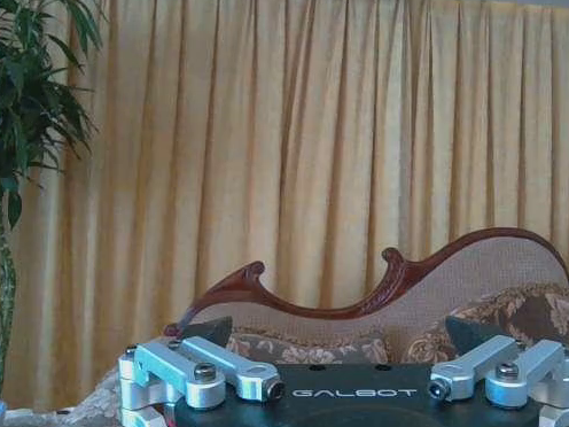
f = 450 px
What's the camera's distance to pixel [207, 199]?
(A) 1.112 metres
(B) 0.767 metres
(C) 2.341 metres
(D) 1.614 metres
C
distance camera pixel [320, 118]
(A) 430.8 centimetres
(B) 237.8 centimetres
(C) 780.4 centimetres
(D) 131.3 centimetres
B
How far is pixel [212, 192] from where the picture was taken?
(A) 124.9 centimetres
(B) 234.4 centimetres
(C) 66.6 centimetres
B
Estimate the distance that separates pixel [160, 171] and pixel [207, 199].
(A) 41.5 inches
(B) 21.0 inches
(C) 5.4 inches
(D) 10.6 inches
D
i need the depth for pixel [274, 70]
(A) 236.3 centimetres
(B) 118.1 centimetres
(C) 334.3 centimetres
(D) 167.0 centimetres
A
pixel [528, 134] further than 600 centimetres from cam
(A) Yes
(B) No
B
